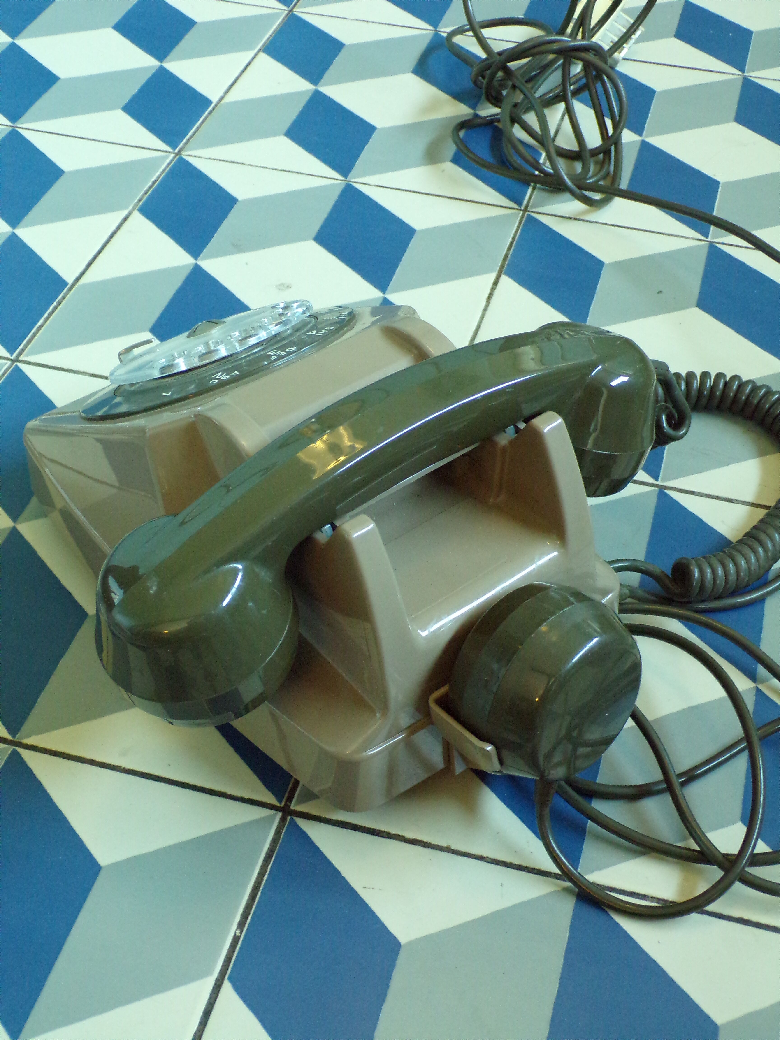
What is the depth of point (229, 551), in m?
0.381
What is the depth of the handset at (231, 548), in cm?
41.1
